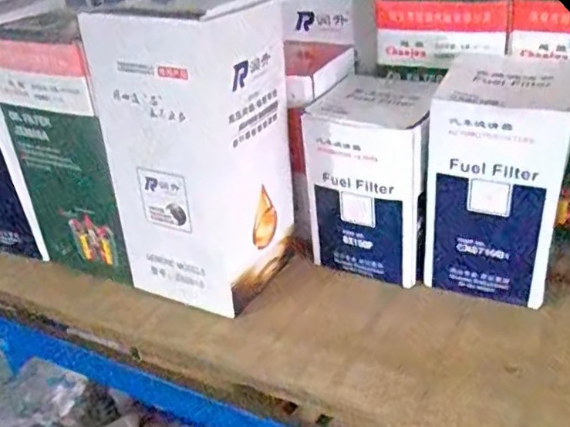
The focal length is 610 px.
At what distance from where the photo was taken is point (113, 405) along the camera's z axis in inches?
37.56

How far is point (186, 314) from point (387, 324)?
0.149 m

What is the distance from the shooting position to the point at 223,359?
16.65 inches

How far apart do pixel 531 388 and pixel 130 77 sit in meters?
0.317

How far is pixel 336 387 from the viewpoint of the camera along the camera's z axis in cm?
38.5

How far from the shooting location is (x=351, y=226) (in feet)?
1.518

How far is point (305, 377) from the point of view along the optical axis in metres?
0.399

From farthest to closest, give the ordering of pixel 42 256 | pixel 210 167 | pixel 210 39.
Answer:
pixel 42 256
pixel 210 167
pixel 210 39

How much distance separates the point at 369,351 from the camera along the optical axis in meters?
0.411

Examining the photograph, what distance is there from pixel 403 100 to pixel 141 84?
0.621 feet

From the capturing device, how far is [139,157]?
0.424 m

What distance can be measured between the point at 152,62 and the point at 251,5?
0.072 metres

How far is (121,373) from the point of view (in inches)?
17.43

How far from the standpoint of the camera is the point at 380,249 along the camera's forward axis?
1.520 feet

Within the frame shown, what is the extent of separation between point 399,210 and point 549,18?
16.7 cm

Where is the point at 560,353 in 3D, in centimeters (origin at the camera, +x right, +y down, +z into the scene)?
(18.0, 9.1, 39.7)

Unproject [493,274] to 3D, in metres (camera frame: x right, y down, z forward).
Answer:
(0.150, 0.044, 0.438)

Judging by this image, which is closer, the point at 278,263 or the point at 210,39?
the point at 210,39

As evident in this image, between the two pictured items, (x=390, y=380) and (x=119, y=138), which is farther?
(x=119, y=138)

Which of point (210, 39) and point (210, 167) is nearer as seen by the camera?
point (210, 39)

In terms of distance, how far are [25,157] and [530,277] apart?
39.1 centimetres

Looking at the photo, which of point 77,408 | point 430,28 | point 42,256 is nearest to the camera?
point 430,28

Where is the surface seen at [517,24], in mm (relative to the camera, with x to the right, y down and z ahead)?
(163, -133, 428)
